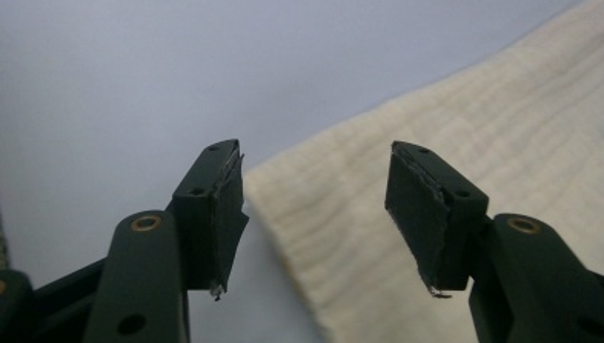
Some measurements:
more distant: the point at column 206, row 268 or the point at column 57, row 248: the point at column 57, row 248
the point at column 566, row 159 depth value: 6.0 inches
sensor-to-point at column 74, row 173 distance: 6.2 inches
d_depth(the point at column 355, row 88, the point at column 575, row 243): 1.6 inches
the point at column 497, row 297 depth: 2.6 inches
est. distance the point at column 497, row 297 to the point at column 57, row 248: 6.5 inches
